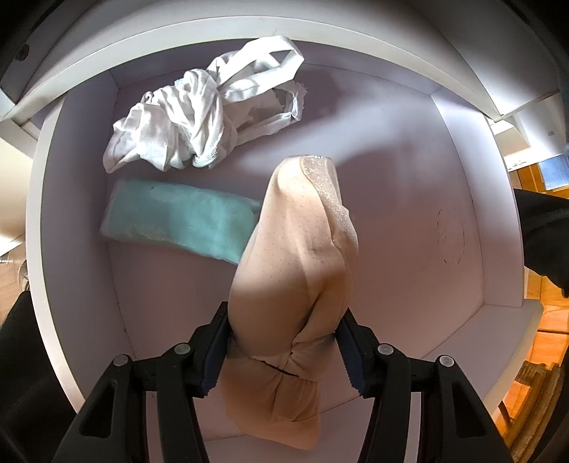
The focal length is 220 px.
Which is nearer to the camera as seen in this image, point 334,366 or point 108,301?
point 108,301

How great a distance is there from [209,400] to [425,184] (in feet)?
1.06

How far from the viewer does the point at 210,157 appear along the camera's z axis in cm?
12.9

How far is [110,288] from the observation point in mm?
122

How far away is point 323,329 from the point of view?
0.09 meters

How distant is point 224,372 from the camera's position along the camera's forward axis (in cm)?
9.6

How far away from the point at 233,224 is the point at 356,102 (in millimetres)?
200

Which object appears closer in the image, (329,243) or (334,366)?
(329,243)

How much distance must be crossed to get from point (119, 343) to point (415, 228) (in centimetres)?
29.2

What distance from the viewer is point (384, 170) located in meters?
0.20

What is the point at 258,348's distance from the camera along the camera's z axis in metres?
0.09

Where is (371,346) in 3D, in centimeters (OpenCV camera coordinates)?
(3.5, 3.9, 7.5)

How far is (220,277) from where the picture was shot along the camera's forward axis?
0.505 feet

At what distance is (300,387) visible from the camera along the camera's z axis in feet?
0.30

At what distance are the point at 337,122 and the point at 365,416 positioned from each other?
0.31 metres

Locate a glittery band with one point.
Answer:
(323, 183)

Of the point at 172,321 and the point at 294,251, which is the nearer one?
the point at 294,251

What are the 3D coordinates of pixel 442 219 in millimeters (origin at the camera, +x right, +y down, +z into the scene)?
(206, -36, 226)
